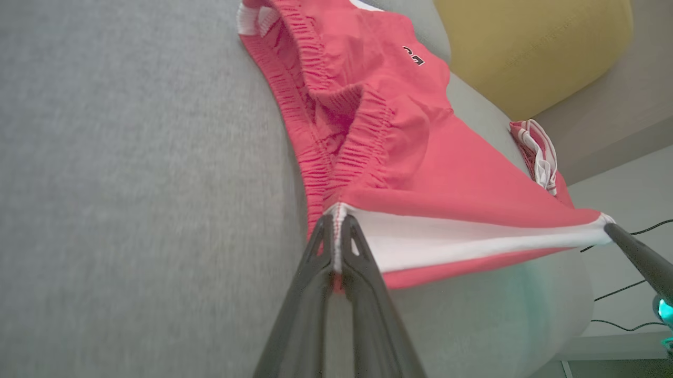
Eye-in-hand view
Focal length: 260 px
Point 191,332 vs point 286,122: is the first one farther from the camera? Nope.
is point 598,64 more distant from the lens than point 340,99 Yep.
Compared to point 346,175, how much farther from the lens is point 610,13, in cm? 37.9cm.
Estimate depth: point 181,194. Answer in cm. 12.0cm.
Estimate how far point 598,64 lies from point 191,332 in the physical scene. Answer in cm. 96.6cm.
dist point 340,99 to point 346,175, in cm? 5.8cm.
